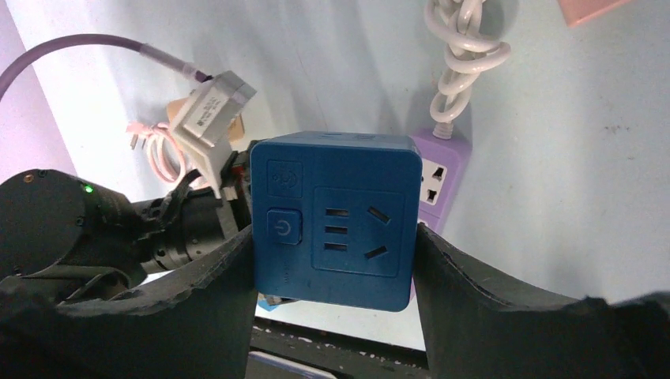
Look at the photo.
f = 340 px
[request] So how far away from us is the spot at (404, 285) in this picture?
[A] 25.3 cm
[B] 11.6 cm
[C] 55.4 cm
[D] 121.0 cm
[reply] [B]
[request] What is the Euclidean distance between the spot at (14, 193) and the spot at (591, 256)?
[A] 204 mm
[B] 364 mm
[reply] [B]
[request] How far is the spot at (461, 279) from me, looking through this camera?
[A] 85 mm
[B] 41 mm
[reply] [A]
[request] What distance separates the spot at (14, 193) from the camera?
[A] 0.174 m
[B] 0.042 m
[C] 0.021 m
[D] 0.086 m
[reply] [A]
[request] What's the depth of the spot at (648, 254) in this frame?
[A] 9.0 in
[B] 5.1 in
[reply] [A]
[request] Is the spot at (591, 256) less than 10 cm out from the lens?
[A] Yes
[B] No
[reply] [B]
